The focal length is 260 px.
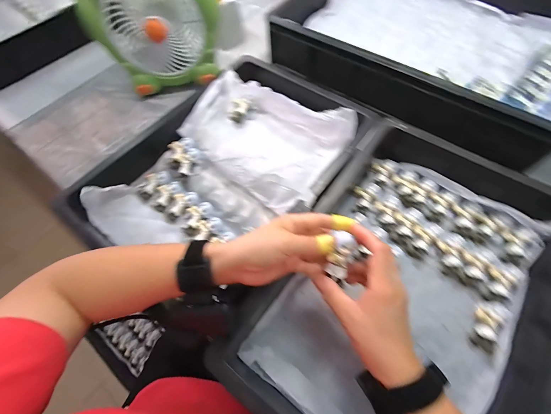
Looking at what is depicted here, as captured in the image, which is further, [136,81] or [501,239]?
[136,81]

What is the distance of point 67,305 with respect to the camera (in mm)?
259

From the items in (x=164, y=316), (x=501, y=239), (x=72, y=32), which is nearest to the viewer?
(x=164, y=316)

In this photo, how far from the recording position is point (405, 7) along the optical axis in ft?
2.131

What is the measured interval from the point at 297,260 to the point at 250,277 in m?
0.062

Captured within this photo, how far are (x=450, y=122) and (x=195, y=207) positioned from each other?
0.484 m

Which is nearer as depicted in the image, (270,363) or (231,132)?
(270,363)

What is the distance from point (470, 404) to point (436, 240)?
0.684 ft

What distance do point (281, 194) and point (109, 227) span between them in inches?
11.26

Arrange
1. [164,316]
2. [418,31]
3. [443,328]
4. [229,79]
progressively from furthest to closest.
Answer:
[418,31], [229,79], [443,328], [164,316]

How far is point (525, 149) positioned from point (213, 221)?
526 mm

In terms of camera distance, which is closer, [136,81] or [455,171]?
[455,171]

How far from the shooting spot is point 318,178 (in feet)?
1.269

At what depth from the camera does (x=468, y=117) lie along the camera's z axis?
0.450m

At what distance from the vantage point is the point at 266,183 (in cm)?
41.3

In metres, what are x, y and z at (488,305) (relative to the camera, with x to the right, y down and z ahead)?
(0.303, 0.140, 0.366)

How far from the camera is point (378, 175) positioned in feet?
1.528

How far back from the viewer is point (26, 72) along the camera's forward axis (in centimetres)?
97.8

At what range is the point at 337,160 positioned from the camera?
0.396 metres

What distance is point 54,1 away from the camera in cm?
122.8

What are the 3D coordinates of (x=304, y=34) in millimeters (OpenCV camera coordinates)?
(60, -356, 534)

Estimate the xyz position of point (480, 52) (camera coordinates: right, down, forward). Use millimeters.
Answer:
(438, -330, 551)

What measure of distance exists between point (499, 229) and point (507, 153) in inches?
5.36
